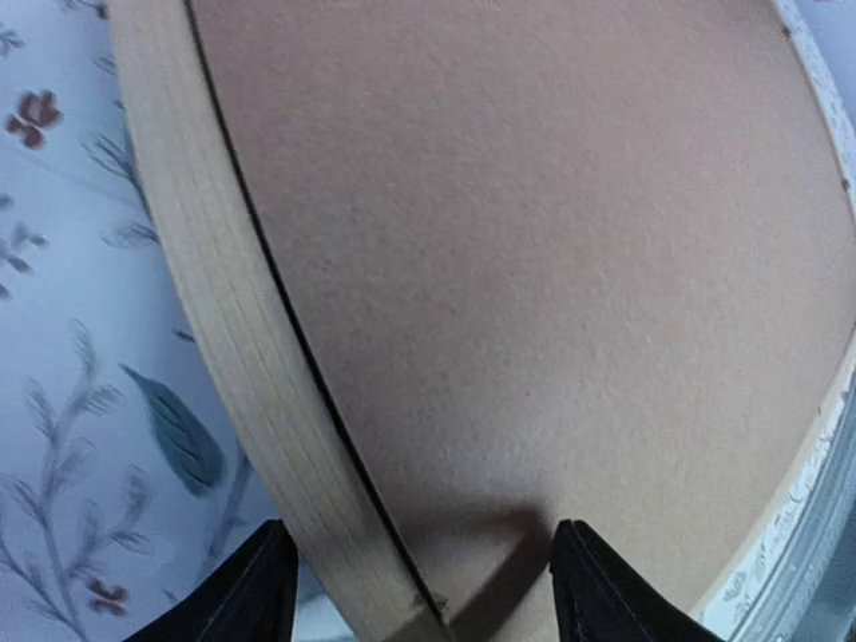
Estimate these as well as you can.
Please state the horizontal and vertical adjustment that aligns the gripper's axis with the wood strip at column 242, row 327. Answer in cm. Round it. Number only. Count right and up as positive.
[-4, 5]
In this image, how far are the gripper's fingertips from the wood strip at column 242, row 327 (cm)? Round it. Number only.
6
